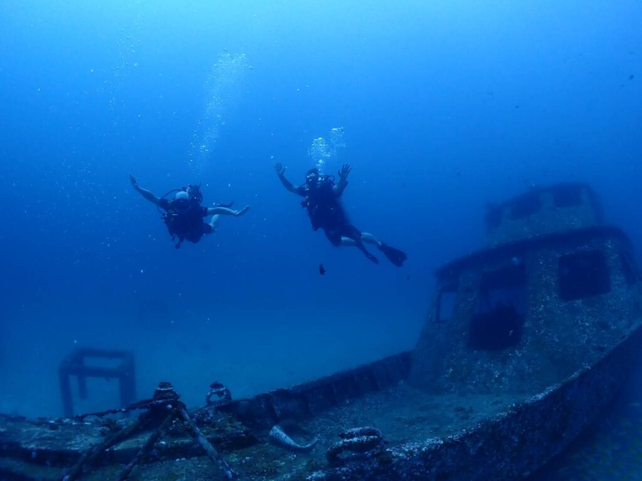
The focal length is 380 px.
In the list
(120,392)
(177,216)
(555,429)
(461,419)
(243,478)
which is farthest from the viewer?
(120,392)

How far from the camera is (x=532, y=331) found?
272 inches

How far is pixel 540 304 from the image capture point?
24.0ft

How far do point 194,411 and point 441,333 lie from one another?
5513 mm

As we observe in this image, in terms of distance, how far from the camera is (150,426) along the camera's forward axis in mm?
3904

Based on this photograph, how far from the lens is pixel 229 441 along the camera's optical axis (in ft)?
12.3

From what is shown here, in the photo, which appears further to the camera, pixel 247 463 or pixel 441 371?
pixel 441 371

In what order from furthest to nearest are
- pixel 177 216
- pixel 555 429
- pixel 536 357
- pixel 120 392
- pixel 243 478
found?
pixel 120 392 → pixel 177 216 → pixel 536 357 → pixel 555 429 → pixel 243 478

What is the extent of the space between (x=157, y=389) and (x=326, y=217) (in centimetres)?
751

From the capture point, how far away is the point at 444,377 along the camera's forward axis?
7199 millimetres

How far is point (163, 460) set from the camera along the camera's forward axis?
337 cm

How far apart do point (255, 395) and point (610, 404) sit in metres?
6.12

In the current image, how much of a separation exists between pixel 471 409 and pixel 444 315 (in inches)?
1374

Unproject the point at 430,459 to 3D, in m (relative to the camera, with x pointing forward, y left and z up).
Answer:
(3.26, -0.93, -1.87)

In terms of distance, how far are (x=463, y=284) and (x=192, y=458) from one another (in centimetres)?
709

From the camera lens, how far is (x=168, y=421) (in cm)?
325

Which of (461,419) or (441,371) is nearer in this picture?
(461,419)

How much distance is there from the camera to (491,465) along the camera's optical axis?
374 cm

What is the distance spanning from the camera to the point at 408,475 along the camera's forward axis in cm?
315

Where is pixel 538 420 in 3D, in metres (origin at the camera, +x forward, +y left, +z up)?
(4.17, -2.38, -1.97)

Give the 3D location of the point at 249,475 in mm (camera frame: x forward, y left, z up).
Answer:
(3105, 579, -1912)

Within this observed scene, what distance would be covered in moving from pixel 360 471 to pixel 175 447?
1.71 metres

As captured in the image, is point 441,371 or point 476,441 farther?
point 441,371
